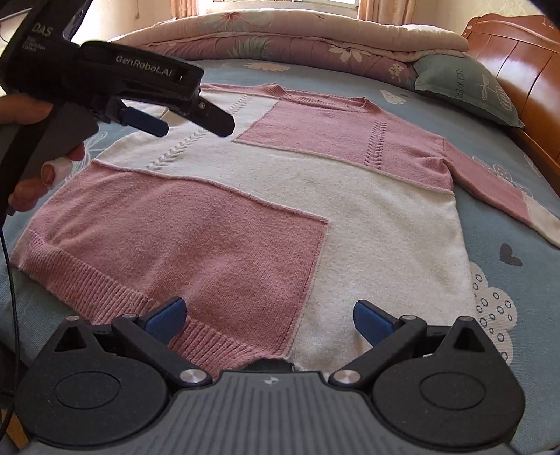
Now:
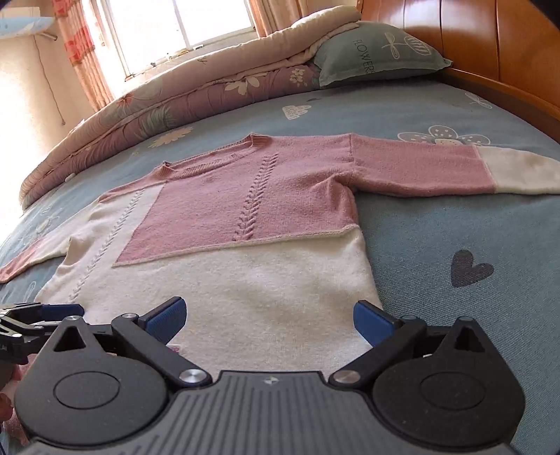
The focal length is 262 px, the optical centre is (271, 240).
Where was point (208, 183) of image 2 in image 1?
[327, 117]
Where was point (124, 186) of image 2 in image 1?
[227, 86]
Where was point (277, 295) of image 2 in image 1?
[404, 212]
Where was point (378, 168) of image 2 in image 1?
[462, 170]
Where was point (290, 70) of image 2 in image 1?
[391, 62]
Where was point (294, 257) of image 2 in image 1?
[413, 195]
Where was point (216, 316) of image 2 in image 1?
[358, 208]
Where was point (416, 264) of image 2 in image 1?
[481, 237]
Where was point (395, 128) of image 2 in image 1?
[470, 151]
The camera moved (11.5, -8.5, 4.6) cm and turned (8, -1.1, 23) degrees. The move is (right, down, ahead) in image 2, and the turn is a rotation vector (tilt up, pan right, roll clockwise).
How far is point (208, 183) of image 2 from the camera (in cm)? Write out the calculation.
Same point in image 1: (327, 117)
Lens distortion: too large to triangulate
Depth ~ 36.4 cm
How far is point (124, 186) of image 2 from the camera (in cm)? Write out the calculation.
Same point in image 1: (227, 86)
Lens distortion: too large to triangulate
Depth ~ 46.4 cm
